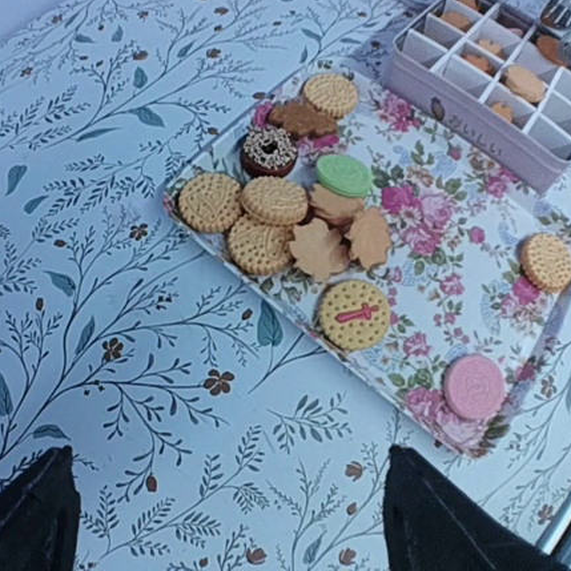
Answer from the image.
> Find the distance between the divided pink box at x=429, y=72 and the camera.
31.8 centimeters
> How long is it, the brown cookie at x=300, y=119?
4.9 centimeters
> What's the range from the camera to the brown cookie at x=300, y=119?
35.4 centimeters
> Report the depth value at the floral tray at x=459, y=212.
32.2 centimeters
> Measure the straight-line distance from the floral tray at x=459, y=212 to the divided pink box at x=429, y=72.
11.3 centimeters
